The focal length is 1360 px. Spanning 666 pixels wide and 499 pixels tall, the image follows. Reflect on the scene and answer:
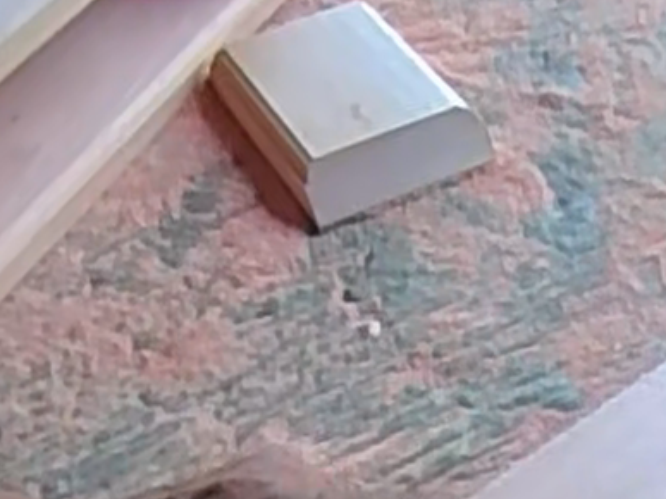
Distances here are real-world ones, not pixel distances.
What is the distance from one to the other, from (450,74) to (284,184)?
5.47 inches

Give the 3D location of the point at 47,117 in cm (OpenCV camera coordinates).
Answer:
(-15.5, -7.1, 73.4)

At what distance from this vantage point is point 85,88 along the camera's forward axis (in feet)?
2.46

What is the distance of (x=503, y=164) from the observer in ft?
2.47

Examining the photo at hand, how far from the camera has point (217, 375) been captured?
2.171 feet

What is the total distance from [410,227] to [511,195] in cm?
6.2

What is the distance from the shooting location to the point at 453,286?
0.70 metres

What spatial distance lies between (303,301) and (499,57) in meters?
0.23

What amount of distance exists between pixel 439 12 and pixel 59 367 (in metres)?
0.35

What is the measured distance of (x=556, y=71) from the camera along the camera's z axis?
0.81 metres

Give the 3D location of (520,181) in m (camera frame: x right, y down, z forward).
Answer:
(0.103, -0.038, 0.748)

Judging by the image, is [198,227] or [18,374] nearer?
[18,374]

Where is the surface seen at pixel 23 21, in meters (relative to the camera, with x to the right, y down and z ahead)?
(-0.143, -0.105, 0.622)

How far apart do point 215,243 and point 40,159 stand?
10.2 cm

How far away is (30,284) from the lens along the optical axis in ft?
2.31

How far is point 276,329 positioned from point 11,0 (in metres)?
0.20

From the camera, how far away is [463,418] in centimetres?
64.1

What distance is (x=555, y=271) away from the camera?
70.1cm

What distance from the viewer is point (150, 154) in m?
0.76
